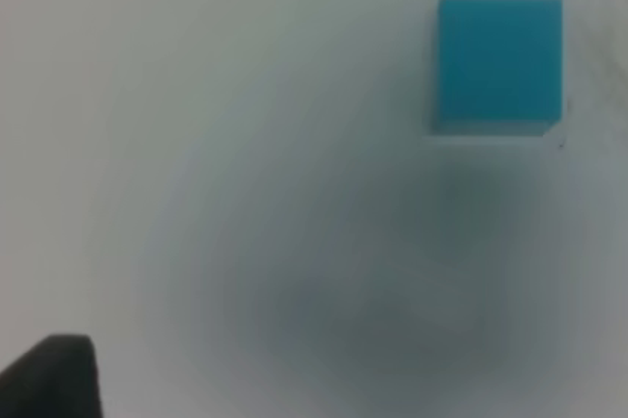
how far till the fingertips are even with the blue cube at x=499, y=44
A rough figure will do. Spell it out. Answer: Eighteen centimetres
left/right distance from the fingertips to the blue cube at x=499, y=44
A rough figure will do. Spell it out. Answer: Right: four centimetres
